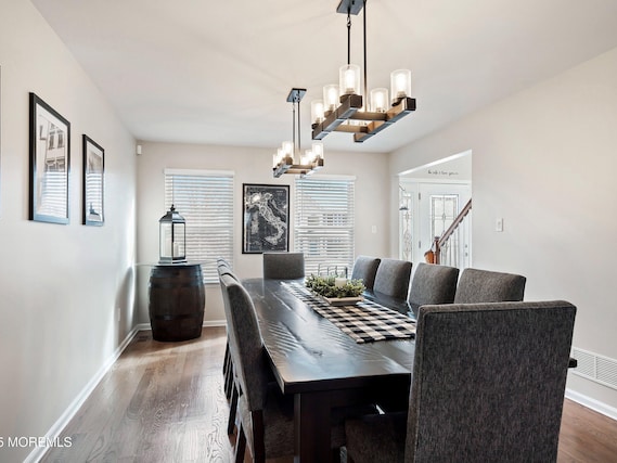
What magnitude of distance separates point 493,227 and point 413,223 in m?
2.79

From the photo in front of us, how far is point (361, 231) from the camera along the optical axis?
5.70m

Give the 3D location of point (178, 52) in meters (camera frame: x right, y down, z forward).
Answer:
(-0.84, -1.15, 2.62)

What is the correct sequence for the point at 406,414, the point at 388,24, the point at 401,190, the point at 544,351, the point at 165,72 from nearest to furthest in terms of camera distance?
1. the point at 544,351
2. the point at 406,414
3. the point at 388,24
4. the point at 165,72
5. the point at 401,190

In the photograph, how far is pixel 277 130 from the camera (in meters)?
4.46

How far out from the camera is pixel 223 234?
17.3 ft

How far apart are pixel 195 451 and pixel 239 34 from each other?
235 centimetres

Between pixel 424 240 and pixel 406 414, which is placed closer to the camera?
pixel 406 414

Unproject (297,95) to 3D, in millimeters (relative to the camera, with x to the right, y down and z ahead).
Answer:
(-87, -1089, 3274)

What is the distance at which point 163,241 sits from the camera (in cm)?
501

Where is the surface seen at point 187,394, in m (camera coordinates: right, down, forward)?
(-0.88, 1.18, 2.97)

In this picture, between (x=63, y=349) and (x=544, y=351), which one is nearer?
(x=544, y=351)

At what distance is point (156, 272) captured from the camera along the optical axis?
4.35 metres

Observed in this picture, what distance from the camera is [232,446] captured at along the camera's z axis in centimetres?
225

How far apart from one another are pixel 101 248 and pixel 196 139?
202 cm

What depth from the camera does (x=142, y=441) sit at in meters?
2.29

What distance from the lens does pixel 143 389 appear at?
305cm

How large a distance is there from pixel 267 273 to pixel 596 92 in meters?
3.03

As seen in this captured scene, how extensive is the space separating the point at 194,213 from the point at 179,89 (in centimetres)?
217

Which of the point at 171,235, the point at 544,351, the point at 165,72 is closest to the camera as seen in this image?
the point at 544,351

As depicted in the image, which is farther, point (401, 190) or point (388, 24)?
point (401, 190)

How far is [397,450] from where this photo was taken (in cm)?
129

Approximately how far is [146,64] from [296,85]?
1.07 m
